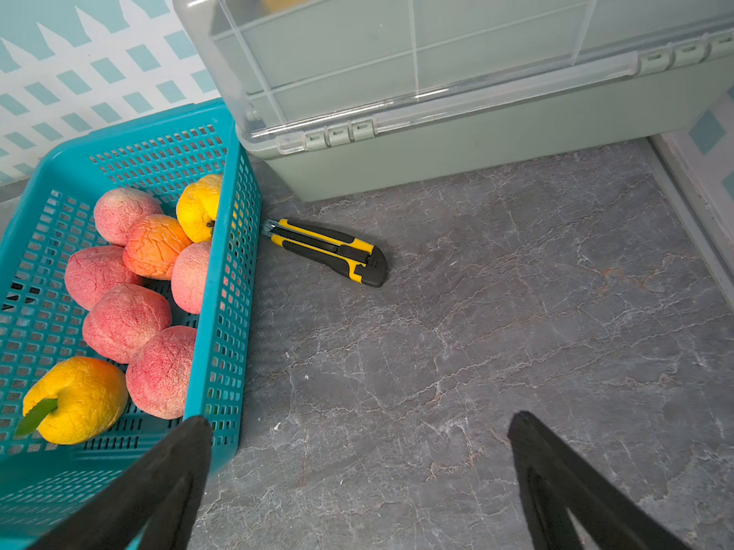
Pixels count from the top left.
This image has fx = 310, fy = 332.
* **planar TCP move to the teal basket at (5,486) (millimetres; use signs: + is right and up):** [-305, -189]
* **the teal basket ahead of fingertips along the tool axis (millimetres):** 93
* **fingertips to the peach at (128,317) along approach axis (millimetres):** 177
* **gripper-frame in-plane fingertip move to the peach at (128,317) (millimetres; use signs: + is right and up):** [-221, -84]
